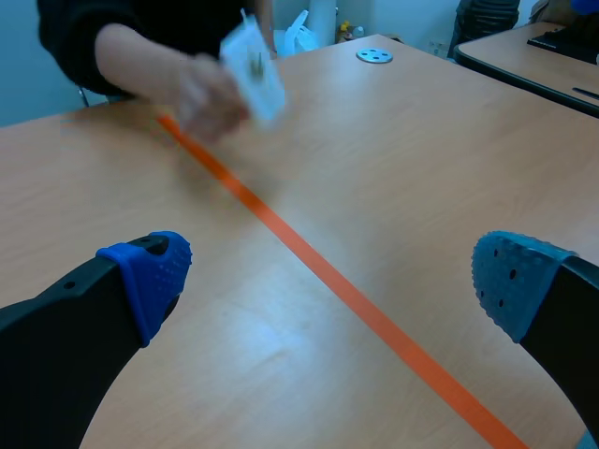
Determine whether the point at (405, 402) is located at a distance greater than 19 inches from the camera.
No.
What is the Euclidean distance between the point at (405, 402) and the point at (225, 280), in inches? Tell me briefly.
Roughly 7.1 inches.
Estimate the real-world distance between the point at (490, 62) and the point at (124, 290). In inches, please. Tell me briefly.
About 33.1 inches apart.
How far does the point at (225, 280) lie from the point of view of this shot, in inches? Tell me briefly.
Somewhere near 13.2 inches.
Are the camera and the point at (124, 290) separated by more than 7 inches?
No.
